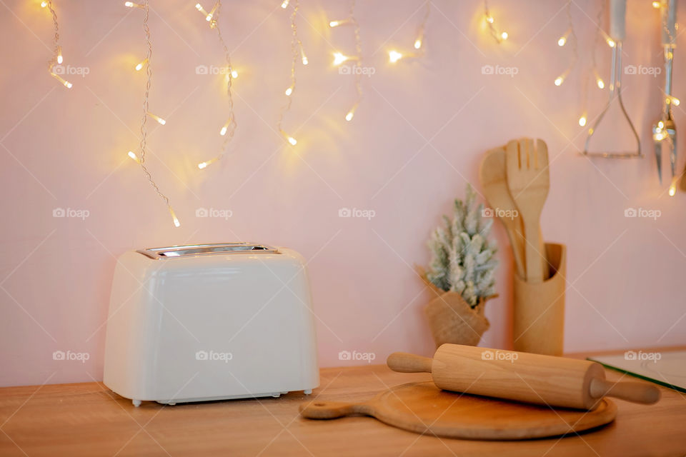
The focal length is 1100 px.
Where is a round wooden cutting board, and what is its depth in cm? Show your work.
Position in the image: (465, 413)
Edge pixels: (302, 405), (609, 422)
Size in the image = sqrt((609 - 302)^2 + (422 - 405)^2) = 307 px
Real size: about 37.5 cm
Depth = focal length * real size / size in the image = 1100 * 37.5 / 307 = 134.4 cm
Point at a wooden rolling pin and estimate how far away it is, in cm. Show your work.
Position in the image: (522, 376)
Edge pixels: (389, 359), (659, 395)
Size in the image = sqrt((659 - 389)^2 + (395 - 359)^2) = 272 px
Real size: about 33.9 cm
Depth = focal length * real size / size in the image = 1100 * 33.9 / 272 = 137.1 cm
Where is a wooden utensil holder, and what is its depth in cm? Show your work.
Position in the image: (542, 307)
Edge pixels: (533, 353), (554, 244)
Size in the image = sqrt((554 - 533)^2 + (353 - 244)^2) = 111 px
Real size: about 16.6 cm
Depth = focal length * real size / size in the image = 1100 * 16.6 / 111 = 164.5 cm
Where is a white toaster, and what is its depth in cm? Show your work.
Position in the image: (209, 324)
Edge pixels: (108, 328), (312, 318)
Size in the image = sqrt((312 - 108)^2 + (328 - 318)^2) = 204 px
Real size: about 26.4 cm
Depth = focal length * real size / size in the image = 1100 * 26.4 / 204 = 142.4 cm
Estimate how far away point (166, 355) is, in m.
1.396
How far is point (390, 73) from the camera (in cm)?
166.9
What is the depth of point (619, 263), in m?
1.796
